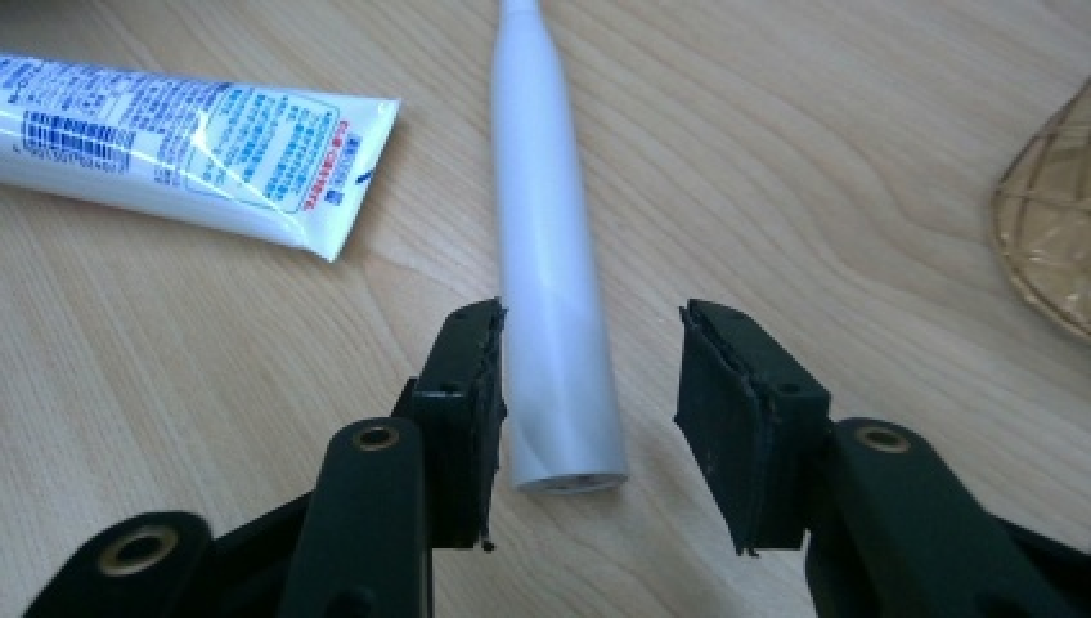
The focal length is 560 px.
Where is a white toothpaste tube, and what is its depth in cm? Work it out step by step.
Location: (243, 160)
Edges: (183, 221), (199, 80)
Span in the image = √((199 - 183)² + (221 - 80)²) = 142 px
Real span ≈ 4.4 cm
Distance = focal length × real span / span in the image = 560 × 4.4 / 142 = 17.4 cm
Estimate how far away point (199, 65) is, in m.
0.21
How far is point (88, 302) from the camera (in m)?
0.17
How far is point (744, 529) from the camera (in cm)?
7.6
